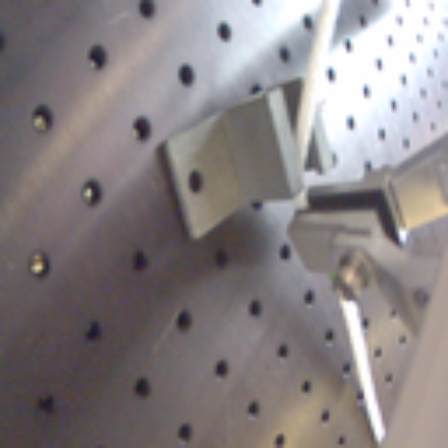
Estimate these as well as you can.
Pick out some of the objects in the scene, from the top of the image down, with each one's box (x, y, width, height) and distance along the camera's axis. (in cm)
1. white rod: [298, 0, 42, 168], 13.2 cm
2. gray metal bracket: [164, 80, 165, 158], 14.0 cm

